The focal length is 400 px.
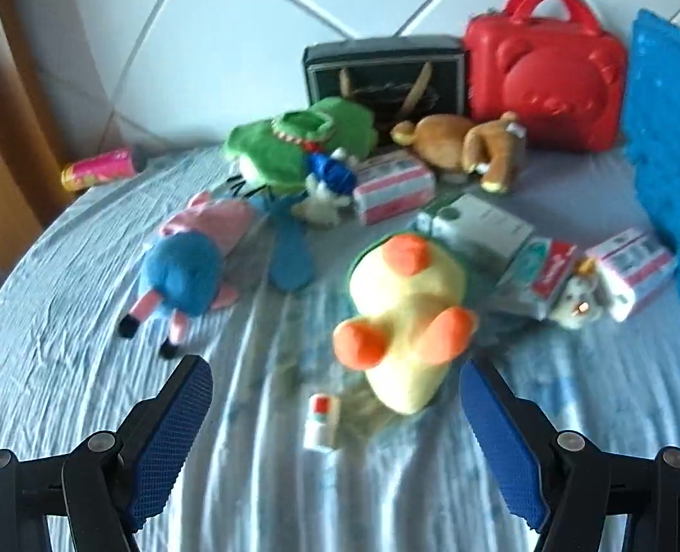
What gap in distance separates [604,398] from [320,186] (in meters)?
0.426

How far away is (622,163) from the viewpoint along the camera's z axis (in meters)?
0.584

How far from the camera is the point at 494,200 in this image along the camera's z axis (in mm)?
543

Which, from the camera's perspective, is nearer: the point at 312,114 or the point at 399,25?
the point at 312,114

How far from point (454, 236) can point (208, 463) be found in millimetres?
372

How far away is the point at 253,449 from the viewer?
33.6 centimetres

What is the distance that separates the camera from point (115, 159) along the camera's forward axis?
0.696 m

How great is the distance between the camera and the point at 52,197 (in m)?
0.749

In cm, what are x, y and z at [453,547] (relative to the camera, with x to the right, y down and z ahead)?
(9.1, 22.0, 25.5)

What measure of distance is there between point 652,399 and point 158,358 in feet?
1.799

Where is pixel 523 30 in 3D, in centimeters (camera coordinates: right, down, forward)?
(29.0, -37.8, 48.1)

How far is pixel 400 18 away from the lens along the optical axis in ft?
2.023

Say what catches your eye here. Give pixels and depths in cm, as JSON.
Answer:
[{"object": "desk", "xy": [280, 521], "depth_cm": 28.8}, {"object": "yellow duck", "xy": [405, 317], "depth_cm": 33.0}]

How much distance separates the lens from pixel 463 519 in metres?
0.271

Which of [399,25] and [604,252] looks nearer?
[604,252]

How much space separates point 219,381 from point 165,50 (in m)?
0.649

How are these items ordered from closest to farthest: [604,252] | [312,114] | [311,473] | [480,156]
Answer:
[311,473]
[604,252]
[480,156]
[312,114]

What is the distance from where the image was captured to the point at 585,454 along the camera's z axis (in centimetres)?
6.7
